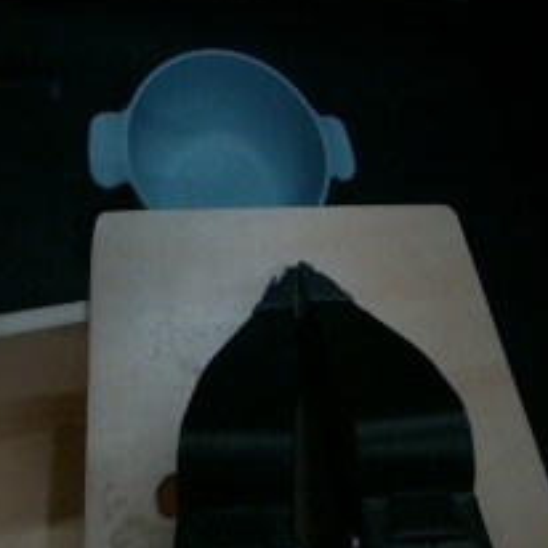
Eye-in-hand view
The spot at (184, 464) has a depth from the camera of 7.1 cm.
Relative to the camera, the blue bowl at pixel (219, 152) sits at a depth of 33.9 cm.
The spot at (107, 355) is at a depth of 12.7 cm.
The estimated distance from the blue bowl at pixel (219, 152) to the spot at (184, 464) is 28.6 cm.
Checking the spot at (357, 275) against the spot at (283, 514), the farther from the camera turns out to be the spot at (357, 275).
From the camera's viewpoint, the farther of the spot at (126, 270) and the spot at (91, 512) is the spot at (126, 270).
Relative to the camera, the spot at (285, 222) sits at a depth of 16.1 cm.
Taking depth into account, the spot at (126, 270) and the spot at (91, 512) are 5.6 cm apart.
